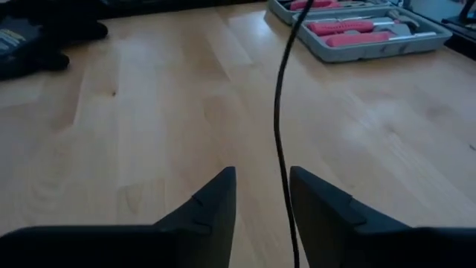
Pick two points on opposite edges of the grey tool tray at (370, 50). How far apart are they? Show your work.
True size ≈ 20.7 cm
Opposite edges: (301, 39), (441, 26)
Size in pixels = √((441 − 301)² + (39 − 26)²) = 141 px
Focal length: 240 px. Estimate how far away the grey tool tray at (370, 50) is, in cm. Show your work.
Distance = focal length × true size ÷ size in pixels = 240 × 20.7 ÷ 141 = 35.2 cm
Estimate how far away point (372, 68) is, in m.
0.322
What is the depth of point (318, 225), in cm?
7.7
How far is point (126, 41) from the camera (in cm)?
37.4
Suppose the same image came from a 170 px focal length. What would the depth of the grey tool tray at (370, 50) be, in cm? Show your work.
Distance = focal length × true size ÷ size in pixels = 170 × 20.7 ÷ 141 = 25.0 cm
